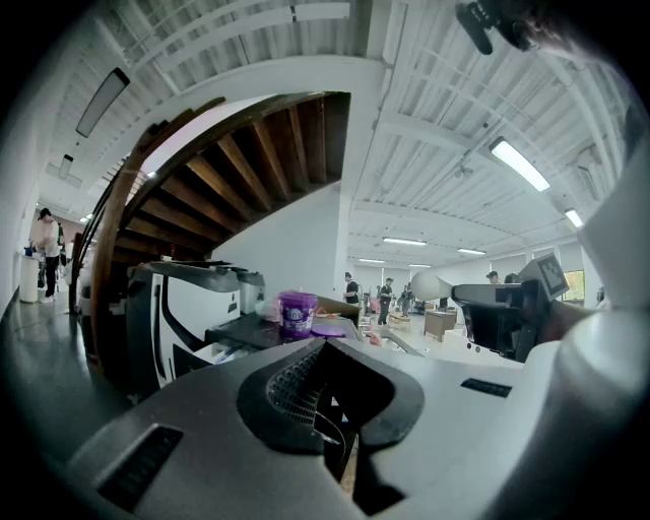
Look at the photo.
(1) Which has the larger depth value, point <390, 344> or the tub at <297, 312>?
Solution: Point <390, 344>.
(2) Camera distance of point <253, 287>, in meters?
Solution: Around 1.410m.
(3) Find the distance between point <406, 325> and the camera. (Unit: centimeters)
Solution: Around 418.0cm.
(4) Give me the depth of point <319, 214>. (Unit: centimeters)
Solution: Around 200.1cm.
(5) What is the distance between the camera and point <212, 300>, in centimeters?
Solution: Around 68.3cm.
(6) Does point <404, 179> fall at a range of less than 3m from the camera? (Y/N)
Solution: Y.
